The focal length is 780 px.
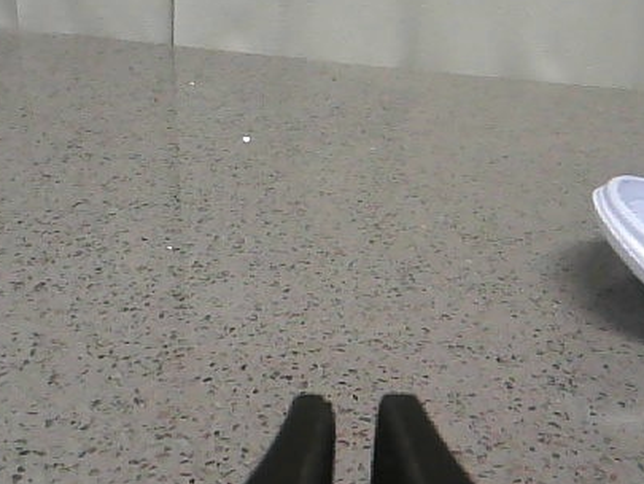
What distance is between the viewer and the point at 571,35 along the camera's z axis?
58.8 centimetres

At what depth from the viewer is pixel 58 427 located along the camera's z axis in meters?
0.228

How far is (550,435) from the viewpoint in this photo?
9.39 inches

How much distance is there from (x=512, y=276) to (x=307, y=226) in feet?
0.305

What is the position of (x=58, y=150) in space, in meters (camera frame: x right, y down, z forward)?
(-0.135, -0.047, 0.409)

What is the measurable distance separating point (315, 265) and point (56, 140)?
0.594 ft

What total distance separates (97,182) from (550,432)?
0.793 ft

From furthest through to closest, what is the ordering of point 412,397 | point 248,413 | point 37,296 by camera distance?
point 37,296, point 248,413, point 412,397

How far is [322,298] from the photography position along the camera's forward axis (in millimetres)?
299

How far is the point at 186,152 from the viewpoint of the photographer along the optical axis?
0.422m

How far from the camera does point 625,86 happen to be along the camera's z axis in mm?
603

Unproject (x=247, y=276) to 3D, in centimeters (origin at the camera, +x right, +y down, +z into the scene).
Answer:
(-2.9, 1.3, 31.1)

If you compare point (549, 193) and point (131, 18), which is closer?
point (549, 193)

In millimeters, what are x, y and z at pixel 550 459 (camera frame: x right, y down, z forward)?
(67, 64, 229)

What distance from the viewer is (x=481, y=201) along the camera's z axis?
391 mm

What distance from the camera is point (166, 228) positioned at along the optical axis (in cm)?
34.1

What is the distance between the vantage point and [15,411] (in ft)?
0.766

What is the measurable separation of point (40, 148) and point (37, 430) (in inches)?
8.59

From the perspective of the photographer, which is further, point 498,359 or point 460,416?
point 498,359

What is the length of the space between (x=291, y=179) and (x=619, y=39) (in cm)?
32.7

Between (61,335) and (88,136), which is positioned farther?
(88,136)

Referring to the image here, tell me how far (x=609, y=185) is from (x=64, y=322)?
207 mm

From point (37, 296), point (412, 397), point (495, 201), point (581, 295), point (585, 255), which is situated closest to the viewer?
point (412, 397)
